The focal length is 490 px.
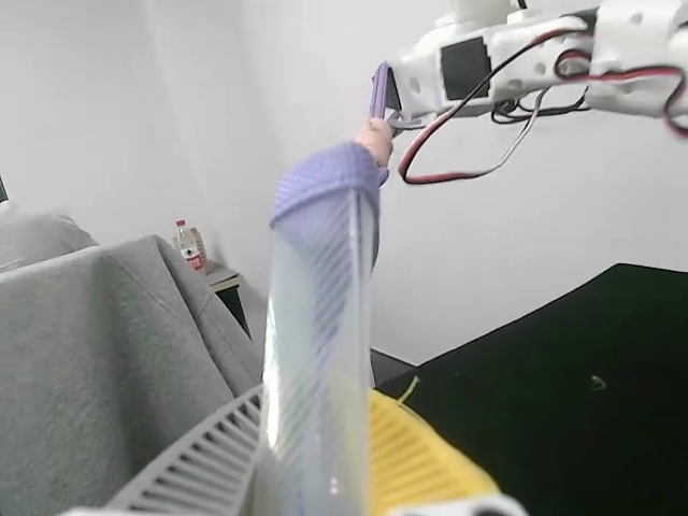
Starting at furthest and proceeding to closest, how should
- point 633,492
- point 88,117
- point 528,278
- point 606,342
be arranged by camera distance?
point 88,117
point 528,278
point 606,342
point 633,492

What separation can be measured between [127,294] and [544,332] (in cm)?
51.8

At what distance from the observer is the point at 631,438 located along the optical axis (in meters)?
0.39

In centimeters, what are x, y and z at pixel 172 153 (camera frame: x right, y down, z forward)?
(-59.6, -37.3, 182.5)

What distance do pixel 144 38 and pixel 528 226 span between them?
5.025 feet

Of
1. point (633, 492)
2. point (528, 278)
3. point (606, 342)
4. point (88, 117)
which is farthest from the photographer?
point (88, 117)

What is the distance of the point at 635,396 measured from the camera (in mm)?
436

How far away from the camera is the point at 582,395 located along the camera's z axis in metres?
0.46

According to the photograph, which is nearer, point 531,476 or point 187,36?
point 531,476

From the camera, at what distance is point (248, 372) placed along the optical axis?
2.217ft

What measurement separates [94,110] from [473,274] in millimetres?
1444

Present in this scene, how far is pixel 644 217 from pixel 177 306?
0.71m

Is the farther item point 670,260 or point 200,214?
point 200,214

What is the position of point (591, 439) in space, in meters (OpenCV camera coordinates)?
(0.210, 0.151, 0.397)

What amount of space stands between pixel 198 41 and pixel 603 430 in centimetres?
181.8

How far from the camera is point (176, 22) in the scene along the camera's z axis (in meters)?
1.79

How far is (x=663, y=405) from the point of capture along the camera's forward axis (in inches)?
16.24

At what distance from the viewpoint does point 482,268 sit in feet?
3.89

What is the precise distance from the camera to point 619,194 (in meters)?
0.79

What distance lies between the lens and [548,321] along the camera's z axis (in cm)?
63.1

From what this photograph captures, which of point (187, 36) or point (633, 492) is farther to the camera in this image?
point (187, 36)

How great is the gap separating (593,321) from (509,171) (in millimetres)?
481

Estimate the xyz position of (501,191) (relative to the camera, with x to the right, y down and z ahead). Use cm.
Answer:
(36.2, -13.1, 104.6)
